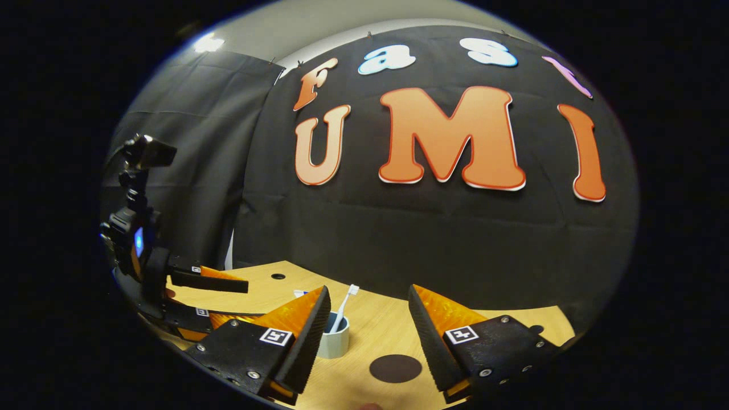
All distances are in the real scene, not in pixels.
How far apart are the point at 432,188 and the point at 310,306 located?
0.365m

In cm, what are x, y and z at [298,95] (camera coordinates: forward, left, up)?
(69.2, 34.3, 65.0)

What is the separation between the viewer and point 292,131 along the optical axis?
0.683 meters

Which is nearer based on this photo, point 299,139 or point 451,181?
point 451,181

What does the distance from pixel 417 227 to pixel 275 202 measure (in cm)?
60.2

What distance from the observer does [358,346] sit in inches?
9.92

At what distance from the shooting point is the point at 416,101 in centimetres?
38.3

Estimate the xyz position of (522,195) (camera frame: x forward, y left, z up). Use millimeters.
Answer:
(275, -325, 37)

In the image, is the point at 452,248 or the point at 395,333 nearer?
the point at 395,333

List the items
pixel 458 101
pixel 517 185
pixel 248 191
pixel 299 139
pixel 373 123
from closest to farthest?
pixel 517 185 < pixel 458 101 < pixel 373 123 < pixel 299 139 < pixel 248 191

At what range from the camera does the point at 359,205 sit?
1.643 feet

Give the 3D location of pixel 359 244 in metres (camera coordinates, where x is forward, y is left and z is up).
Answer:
(0.507, 0.020, -0.109)

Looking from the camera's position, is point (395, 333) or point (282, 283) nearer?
point (395, 333)

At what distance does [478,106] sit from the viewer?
29.9cm

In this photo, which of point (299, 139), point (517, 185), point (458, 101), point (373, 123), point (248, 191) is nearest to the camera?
point (517, 185)

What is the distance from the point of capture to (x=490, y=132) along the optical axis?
295 mm

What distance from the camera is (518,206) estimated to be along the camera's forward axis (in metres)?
0.282

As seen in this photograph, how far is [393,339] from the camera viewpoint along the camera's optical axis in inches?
10.86

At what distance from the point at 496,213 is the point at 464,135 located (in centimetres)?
20.5

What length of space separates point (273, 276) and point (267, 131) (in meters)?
0.744

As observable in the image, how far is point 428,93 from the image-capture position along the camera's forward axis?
14.35 inches

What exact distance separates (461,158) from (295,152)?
601 mm

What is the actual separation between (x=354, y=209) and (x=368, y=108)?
0.350 metres
